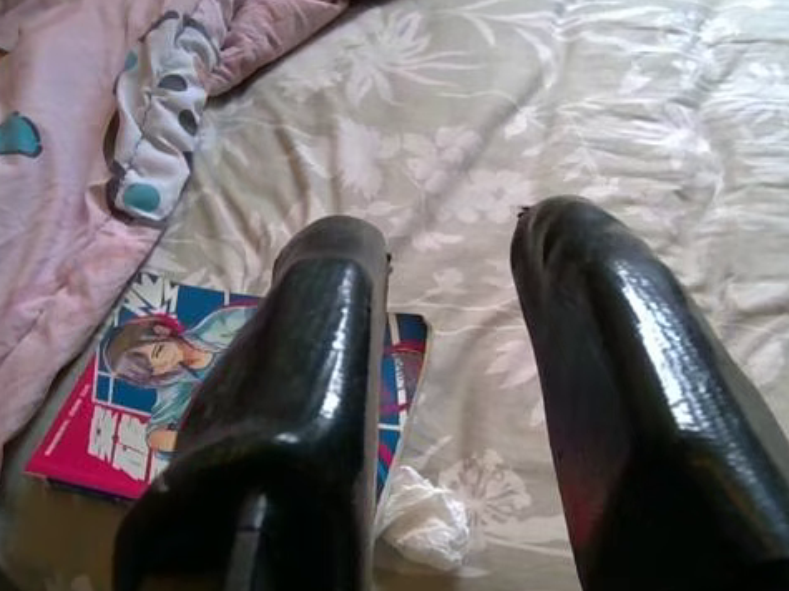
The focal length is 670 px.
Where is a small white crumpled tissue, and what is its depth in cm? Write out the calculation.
Pixel: (419, 520)
Endpoints: (404, 555), (442, 489)
Size in the image = sqrt((442 - 404)**2 + (555 - 489)**2) = 76 px
Actual size ~ 4.0 cm
Depth = focal length * actual size / size in the image = 670 * 4.0 / 76 = 35.3 cm
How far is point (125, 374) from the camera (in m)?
0.421
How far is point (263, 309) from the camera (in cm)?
7.6
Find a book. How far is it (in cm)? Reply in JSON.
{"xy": [147, 390], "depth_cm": 41.5}
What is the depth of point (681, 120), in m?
0.573
